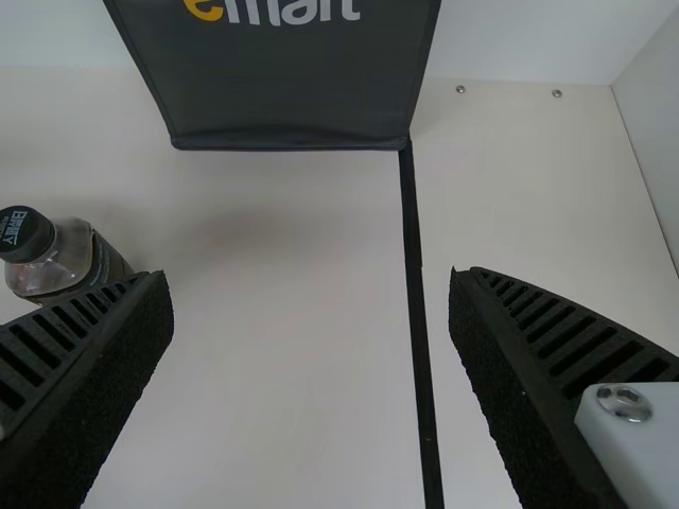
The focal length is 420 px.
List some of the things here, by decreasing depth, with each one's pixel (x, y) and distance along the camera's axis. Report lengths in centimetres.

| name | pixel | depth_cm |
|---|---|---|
| black emart bag | [221, 74] | 41.3 |
| clear bottle with black cap | [46, 260] | 31.0 |

